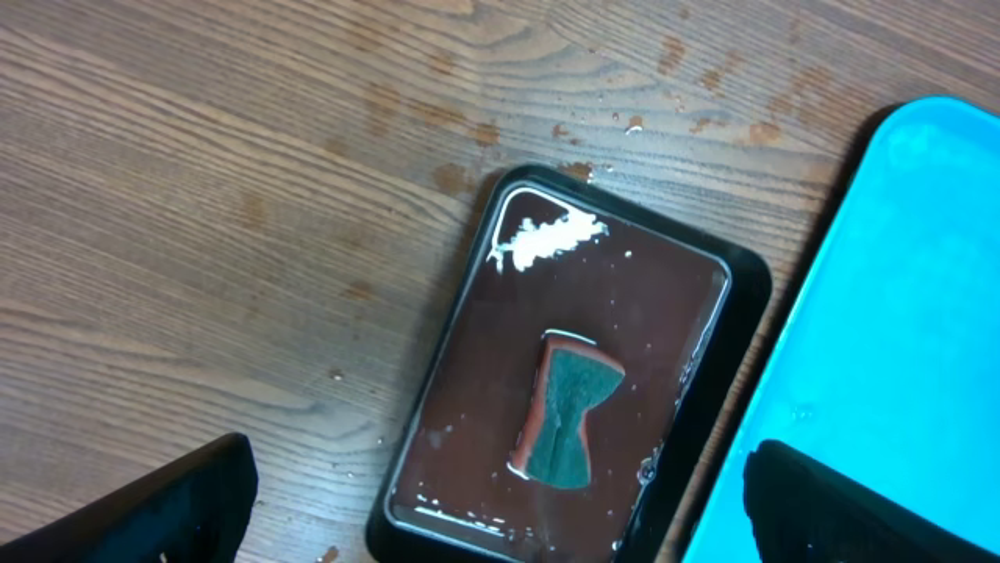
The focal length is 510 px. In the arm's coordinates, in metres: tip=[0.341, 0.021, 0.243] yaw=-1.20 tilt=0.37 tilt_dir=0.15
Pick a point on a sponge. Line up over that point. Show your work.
Sponge: at (582, 374)
Where the gripper would land: (468, 297)
Gap right in the picture ~ 0.072 m
Gap up in the picture ~ -0.046 m
Picture right, in the arm's axes = (cos(yaw), sin(yaw)) = (cos(-1.20), sin(-1.20)) = (0.362, -0.932)
Picture up, in the arm's axes = (-sin(yaw), cos(yaw)) = (0.932, 0.362)
Move = gap right * picture right + gap up * picture up = 0.072 * (0.362, -0.932) + (-0.046) * (0.932, 0.362) = (-0.017, -0.084) m
Target = tip + move = (0.341, 0.021) + (-0.017, -0.084) = (0.324, -0.063) m
Length of the move = sqrt((-0.017)**2 + (-0.084)**2) = 0.086 m
Lined up before moving (within 0.02 m)? 0.086 >= 0.02, so no
